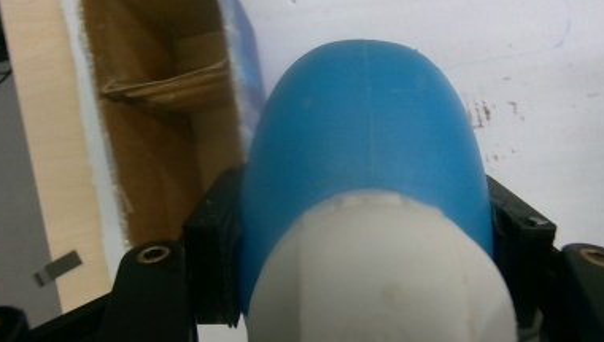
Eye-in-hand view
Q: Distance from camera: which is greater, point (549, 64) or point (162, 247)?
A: point (549, 64)
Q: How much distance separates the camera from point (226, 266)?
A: 75 millimeters
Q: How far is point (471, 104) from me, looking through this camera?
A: 405 millimeters
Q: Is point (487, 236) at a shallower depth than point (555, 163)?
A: yes
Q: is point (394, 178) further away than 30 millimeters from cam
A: yes
